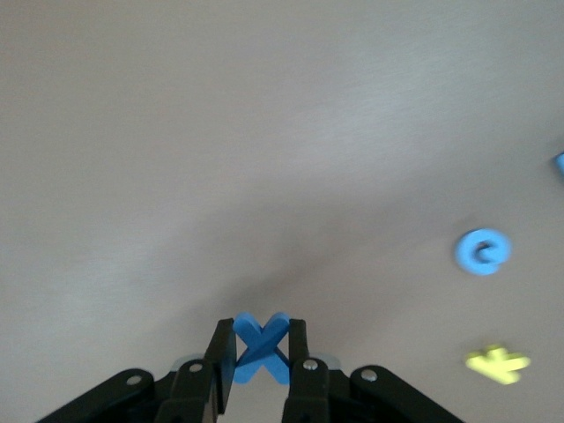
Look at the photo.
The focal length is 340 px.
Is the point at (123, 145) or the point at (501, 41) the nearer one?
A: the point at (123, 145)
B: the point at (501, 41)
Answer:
B
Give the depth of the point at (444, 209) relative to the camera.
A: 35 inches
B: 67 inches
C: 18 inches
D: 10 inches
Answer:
D
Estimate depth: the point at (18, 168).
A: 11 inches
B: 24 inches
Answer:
A
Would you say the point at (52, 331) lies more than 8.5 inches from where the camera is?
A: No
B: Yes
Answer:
B
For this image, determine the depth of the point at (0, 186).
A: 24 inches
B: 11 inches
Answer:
B
